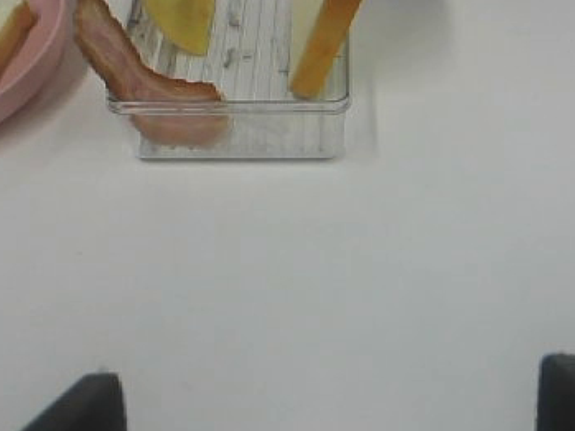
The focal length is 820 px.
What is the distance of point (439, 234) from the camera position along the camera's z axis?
1.417ft

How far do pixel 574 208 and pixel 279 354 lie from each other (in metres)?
0.179

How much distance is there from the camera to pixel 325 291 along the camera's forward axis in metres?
0.413

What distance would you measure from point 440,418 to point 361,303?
7.0 cm

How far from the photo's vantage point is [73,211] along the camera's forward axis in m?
0.457

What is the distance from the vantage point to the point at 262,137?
45.9cm

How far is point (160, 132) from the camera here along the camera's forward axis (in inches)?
18.14

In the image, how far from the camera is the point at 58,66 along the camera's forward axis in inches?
21.05

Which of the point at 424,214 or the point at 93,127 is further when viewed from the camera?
the point at 93,127

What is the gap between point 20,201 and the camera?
0.464 metres

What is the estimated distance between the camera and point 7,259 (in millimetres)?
439

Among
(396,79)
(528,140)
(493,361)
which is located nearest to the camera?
(493,361)

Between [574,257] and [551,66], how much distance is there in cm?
14.8

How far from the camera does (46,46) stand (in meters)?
0.500

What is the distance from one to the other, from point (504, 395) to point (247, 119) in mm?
195

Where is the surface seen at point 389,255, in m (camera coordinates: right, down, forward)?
(0.053, 0.021, 0.425)

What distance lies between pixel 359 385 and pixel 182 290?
104 millimetres

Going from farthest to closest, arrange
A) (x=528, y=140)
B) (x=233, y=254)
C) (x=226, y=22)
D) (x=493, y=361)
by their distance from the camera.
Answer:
1. (x=226, y=22)
2. (x=528, y=140)
3. (x=233, y=254)
4. (x=493, y=361)

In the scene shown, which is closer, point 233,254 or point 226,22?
point 233,254

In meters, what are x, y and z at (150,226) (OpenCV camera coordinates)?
(-0.074, 0.006, 0.448)

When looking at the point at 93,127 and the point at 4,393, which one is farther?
the point at 93,127

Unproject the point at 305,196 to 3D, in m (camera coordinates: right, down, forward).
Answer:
(0.010, -0.010, 0.454)

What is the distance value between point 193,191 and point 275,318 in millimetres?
97
